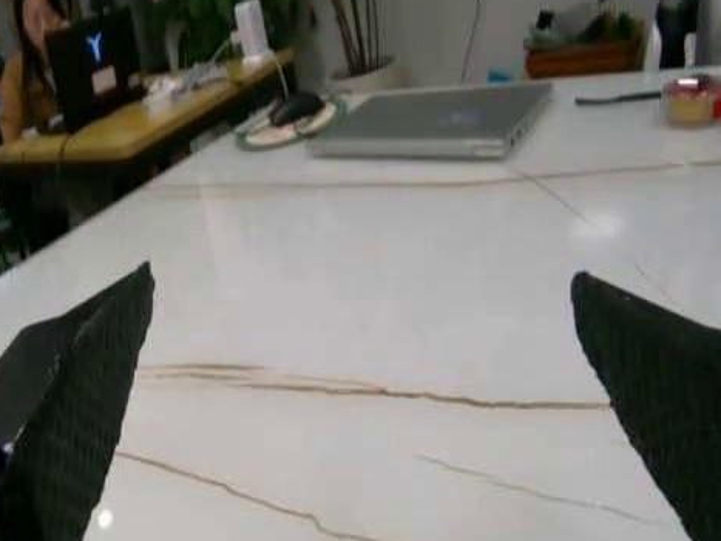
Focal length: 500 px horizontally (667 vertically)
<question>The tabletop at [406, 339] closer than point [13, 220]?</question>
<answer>yes</answer>
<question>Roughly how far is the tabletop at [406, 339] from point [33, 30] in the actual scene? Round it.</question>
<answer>217 centimetres</answer>
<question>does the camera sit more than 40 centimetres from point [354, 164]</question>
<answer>yes</answer>
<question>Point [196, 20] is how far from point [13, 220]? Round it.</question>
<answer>114 centimetres</answer>
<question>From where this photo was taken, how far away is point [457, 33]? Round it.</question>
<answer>251 centimetres</answer>
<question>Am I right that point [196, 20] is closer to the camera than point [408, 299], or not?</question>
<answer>no</answer>
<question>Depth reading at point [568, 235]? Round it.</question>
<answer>43 centimetres</answer>
